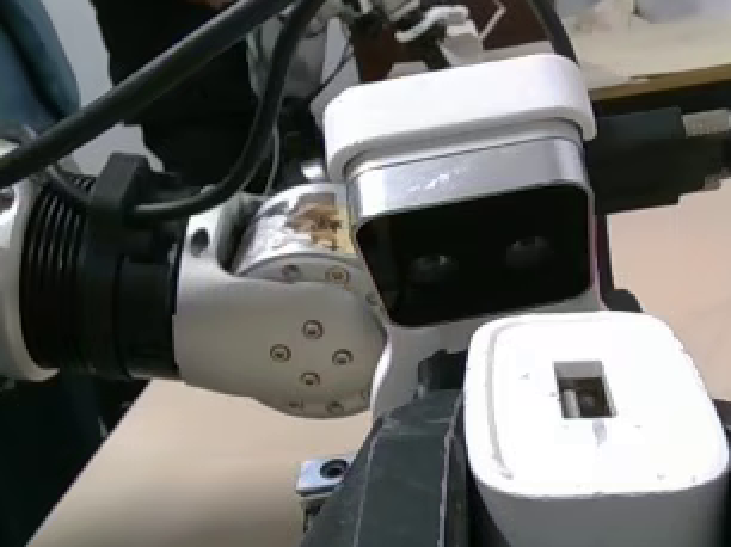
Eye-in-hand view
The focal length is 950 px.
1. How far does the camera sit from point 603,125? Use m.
0.166 m.
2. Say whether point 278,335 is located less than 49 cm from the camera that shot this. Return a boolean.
true
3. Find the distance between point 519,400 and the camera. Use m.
Point 519,400 sits about 0.083 m away.
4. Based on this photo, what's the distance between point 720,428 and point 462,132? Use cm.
~8.9 cm
